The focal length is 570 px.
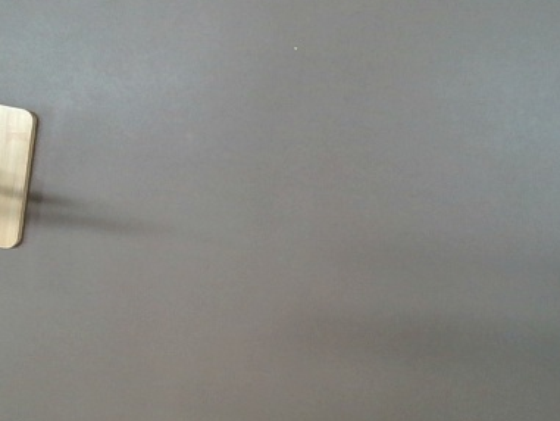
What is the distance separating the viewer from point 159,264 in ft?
2.131

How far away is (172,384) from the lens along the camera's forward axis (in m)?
0.663

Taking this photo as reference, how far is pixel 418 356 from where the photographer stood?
2.216 feet

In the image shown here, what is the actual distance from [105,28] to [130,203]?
0.637 ft

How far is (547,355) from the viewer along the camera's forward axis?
68.4cm

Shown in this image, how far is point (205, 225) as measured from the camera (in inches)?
25.53

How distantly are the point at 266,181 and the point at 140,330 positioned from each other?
0.750 feet

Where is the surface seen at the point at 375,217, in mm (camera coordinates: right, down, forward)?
(107, 8, 658)

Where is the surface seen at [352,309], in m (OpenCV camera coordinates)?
(0.083, 0.116, 0.666)

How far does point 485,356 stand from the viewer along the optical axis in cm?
68.0

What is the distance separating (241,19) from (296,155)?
0.158 m

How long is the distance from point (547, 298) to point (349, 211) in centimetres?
25.1

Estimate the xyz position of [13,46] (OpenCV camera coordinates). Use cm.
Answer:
(-29.6, -18.3, 61.8)

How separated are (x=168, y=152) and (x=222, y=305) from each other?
0.612ft

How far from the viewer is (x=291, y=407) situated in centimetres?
67.3

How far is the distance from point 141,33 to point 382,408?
1.684 feet

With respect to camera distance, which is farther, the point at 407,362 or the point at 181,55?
the point at 407,362

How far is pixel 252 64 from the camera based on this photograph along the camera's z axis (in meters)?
0.635

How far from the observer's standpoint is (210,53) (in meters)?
0.632
